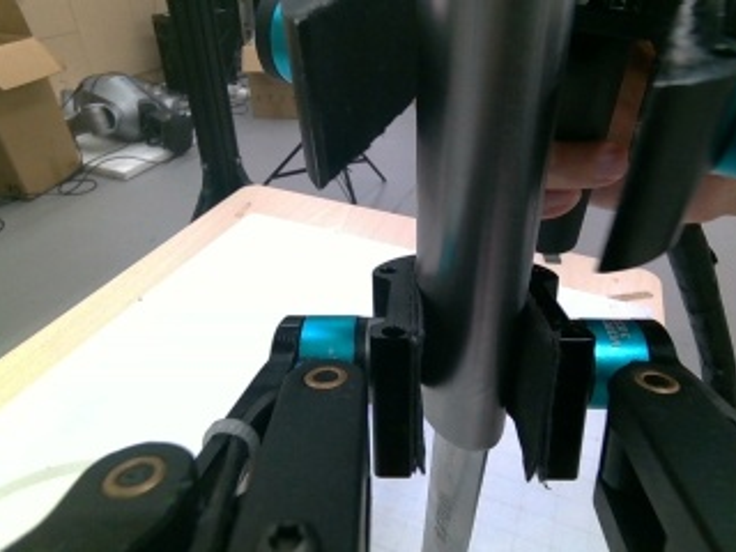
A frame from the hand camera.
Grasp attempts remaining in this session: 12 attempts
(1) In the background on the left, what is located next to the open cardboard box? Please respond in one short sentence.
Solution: A silver-grey piece of equipment is on the floor next to the open cardboard box.
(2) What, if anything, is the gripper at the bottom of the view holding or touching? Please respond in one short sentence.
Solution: The gripper is holding a smooth, silver-grey cylindrical object between its two jaws.
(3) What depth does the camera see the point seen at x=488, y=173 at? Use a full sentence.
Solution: From where the picture was taken, the point seen at x=488, y=173 is about 6.8cm away.
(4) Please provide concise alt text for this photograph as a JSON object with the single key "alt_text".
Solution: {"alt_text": "Close-up of a black and teal robotic gripper around a metallic cylinder above a white, wood-edged table in a workshop."}
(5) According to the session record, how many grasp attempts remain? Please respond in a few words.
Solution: 12 attempts
